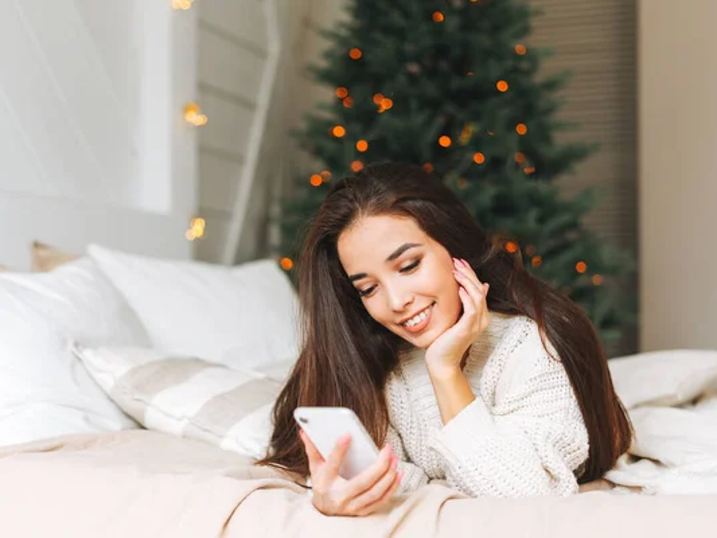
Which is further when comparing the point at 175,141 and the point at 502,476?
the point at 175,141

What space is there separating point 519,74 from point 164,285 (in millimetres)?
1756

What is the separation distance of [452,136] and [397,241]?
208cm

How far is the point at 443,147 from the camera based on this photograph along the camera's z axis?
3324 millimetres

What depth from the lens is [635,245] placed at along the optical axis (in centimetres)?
437

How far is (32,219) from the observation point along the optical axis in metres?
2.08

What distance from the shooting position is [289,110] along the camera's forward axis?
4.19 m

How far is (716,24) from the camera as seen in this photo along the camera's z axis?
3.71 meters

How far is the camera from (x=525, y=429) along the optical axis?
126 cm

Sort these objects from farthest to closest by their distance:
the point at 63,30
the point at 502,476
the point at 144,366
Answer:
the point at 63,30 > the point at 144,366 > the point at 502,476

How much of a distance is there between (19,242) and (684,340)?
2.88m

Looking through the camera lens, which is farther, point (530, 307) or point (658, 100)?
point (658, 100)

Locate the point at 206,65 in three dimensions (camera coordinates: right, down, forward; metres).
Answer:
(-0.56, -0.75, 3.28)

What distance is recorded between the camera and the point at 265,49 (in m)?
3.79

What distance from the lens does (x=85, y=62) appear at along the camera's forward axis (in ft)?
7.93

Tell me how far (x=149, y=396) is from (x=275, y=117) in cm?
256

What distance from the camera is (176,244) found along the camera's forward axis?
2.74m

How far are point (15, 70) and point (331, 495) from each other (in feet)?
4.98

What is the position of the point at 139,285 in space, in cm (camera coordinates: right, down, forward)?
(-52, 4, 209)

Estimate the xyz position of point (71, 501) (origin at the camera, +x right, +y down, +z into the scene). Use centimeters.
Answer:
(-38, 31, 117)

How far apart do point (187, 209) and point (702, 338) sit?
7.45 feet

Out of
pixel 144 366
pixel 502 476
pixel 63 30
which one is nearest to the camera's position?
pixel 502 476

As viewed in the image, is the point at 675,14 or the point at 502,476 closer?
the point at 502,476
